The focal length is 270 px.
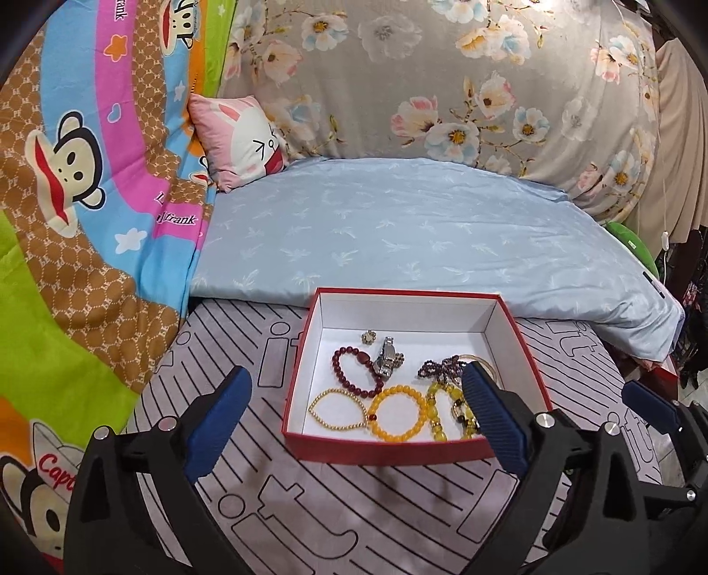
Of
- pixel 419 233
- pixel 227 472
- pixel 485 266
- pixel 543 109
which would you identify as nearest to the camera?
pixel 227 472

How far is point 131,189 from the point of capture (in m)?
0.38

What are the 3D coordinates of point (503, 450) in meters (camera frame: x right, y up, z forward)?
(0.050, -0.054, 0.069)

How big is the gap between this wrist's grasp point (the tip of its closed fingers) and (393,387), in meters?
0.16

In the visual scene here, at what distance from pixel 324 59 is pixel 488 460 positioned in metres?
1.12

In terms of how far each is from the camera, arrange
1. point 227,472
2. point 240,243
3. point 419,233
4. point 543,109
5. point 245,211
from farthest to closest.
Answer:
point 543,109, point 245,211, point 419,233, point 240,243, point 227,472

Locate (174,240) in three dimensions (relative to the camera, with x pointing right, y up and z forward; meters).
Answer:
(-0.317, 0.082, 0.401)

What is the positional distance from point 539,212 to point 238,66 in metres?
1.18

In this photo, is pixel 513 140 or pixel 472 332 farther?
pixel 513 140

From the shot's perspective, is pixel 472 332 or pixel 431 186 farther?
pixel 431 186

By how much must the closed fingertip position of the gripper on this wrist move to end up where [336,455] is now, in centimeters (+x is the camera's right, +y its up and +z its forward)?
(-1.4, -10.0, 5.7)

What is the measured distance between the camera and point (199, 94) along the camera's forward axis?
600mm

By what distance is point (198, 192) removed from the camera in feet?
1.74

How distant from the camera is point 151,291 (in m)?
0.33

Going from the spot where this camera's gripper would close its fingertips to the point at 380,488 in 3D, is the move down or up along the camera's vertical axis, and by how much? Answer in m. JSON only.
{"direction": "down", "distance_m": 0.139}

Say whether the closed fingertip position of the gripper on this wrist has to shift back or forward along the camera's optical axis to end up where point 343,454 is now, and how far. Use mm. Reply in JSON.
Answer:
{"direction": "forward", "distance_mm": 55}

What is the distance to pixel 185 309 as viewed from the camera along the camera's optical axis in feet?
1.18

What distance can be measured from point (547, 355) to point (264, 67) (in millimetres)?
1182

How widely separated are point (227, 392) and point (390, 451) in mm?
141

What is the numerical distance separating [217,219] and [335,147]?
2.042 feet

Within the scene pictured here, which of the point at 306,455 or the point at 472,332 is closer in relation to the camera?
the point at 306,455

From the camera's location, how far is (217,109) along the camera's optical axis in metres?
0.62

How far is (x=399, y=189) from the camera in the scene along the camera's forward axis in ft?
2.41

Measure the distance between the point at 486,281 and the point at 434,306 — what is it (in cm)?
12.2

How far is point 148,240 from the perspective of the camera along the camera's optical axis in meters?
0.36

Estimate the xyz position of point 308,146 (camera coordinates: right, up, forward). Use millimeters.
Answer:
(-180, 558, 968)

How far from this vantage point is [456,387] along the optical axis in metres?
0.27
